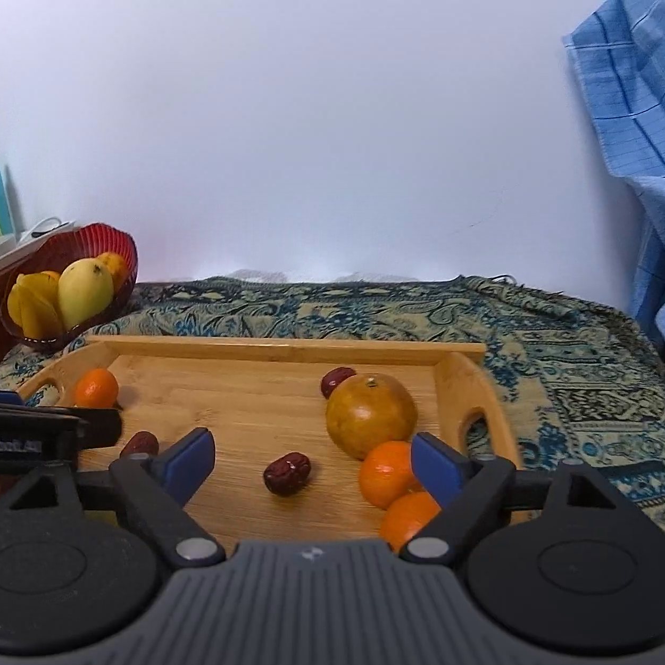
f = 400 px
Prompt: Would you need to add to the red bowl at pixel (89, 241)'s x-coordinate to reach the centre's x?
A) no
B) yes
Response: B

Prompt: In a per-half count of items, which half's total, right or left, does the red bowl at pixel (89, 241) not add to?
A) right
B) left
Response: A

